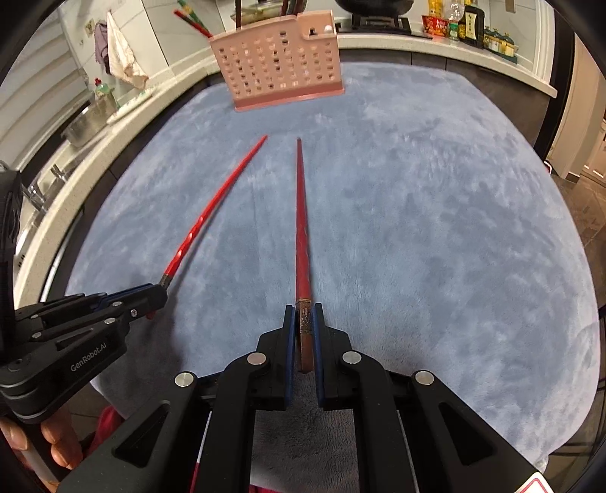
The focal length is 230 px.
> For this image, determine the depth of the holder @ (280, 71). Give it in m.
Roughly 0.270 m
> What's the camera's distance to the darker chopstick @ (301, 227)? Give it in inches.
Roughly 6.9 in
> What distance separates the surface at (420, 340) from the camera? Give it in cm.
Roughly 12.5 cm
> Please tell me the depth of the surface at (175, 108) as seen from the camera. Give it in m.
Roughly 0.489 m
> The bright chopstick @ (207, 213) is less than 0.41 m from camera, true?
Yes
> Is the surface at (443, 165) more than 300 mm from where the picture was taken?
No
